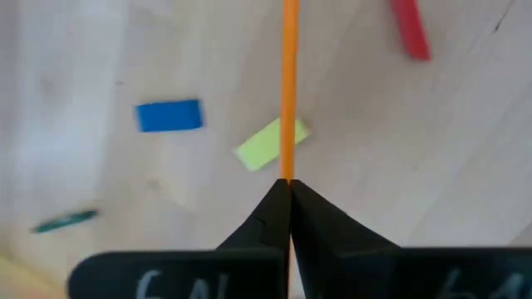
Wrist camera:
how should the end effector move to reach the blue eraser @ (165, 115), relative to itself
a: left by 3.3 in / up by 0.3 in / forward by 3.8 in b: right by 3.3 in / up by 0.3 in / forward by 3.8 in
a
